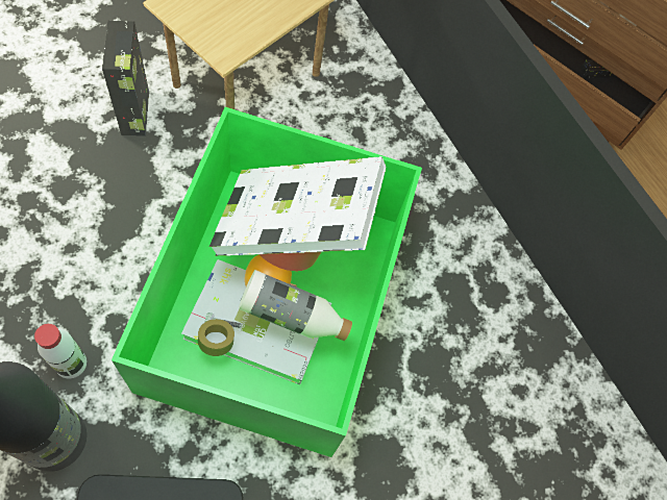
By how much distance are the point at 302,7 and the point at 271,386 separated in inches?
22.64

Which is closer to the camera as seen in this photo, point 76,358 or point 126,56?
point 76,358

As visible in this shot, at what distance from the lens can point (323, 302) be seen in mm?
985

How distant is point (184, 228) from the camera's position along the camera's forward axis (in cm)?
100.3

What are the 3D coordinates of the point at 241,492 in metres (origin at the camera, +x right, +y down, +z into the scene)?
(-0.126, 0.331, 0.975)

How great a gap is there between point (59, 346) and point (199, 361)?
0.670ft

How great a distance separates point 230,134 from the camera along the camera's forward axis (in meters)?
1.092

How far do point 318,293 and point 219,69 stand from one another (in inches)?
14.45

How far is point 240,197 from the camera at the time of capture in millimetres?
1011

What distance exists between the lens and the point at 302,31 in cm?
133.4

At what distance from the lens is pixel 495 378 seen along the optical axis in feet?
3.576

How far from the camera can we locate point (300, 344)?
1.049 m

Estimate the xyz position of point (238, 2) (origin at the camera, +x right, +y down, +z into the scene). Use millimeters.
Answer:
(-145, -376, 1085)

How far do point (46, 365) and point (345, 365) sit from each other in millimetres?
434

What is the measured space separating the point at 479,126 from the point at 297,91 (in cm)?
33.4

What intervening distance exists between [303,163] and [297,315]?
10.25 inches

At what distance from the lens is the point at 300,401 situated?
104.1 centimetres

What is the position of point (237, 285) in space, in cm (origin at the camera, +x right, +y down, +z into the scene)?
(-14.5, 5.4, 107.7)

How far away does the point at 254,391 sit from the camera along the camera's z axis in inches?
40.98
